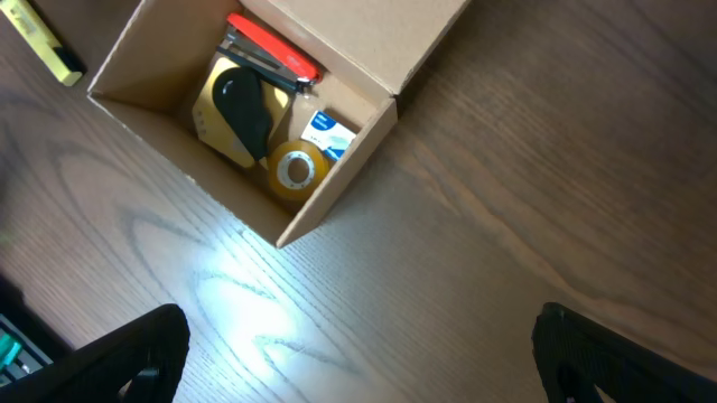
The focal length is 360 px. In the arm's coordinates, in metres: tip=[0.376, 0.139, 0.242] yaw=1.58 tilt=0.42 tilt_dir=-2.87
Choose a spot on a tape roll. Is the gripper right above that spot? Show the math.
Tape roll: at (297, 152)
Spot straight below the gripper: (387, 231)
Error right in the image ≈ -0.082 m
Error up in the image ≈ 0.073 m
Image right, in the arm's axes = (cos(yaw), sin(yaw)) = (cos(1.58), sin(1.58)) = (-0.009, 1.000)
Image up, in the arm's axes = (-sin(yaw), cos(yaw)) = (-1.000, -0.009)
Move = error right × image right + error up × image up = -0.082 × (-0.009, 1.000) + 0.073 × (-1.000, -0.009) = (-0.072, -0.083) m
New position = tip + move = (0.376, 0.139) + (-0.072, -0.083) = (0.304, 0.056) m
Distance to move = √((-0.072)² + (-0.083)²) = 0.110 m
Lined up (within 0.02 m)? 0.110 ≥ 0.02, so no
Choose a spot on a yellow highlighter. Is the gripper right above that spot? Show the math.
Yellow highlighter: at (58, 59)
Spot straight below the gripper: (387, 231)
Error right in the image ≈ -0.333 m
Error up in the image ≈ 0.169 m
Image right, in the arm's axes = (cos(yaw), sin(yaw)) = (cos(1.58), sin(1.58)) = (-0.009, 1.000)
Image up, in the arm's axes = (-sin(yaw), cos(yaw)) = (-1.000, -0.009)
Move = error right × image right + error up × image up = -0.333 × (-0.009, 1.000) + 0.169 × (-1.000, -0.009) = (-0.166, -0.335) m
New position = tip + move = (0.376, 0.139) + (-0.166, -0.335) = (0.210, -0.196) m
Distance to move = √((-0.166)² + (-0.335)²) = 0.374 m
Lined up (within 0.02 m)? 0.374 ≥ 0.02, so no
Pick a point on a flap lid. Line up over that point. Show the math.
Flap lid: at (384, 33)
Spot straight below the gripper: (387, 231)
Error right in the image ≈ 0.000 m
Error up in the image ≈ 0.140 m
Image right, in the arm's axes = (cos(yaw), sin(yaw)) = (cos(1.58), sin(1.58)) = (-0.009, 1.000)
Image up, in the arm's axes = (-sin(yaw), cos(yaw)) = (-1.000, -0.009)
Move = error right × image right + error up × image up = 0.000 × (-0.009, 1.000) + 0.140 × (-1.000, -0.009) = (-0.140, -0.001) m
New position = tip + move = (0.376, 0.139) + (-0.140, -0.001) = (0.236, 0.138) m
Distance to move = √((-0.140)² + (-0.001)²) = 0.140 m
Lined up before the move (within 0.02 m)? 0.140 ≥ 0.02, so no
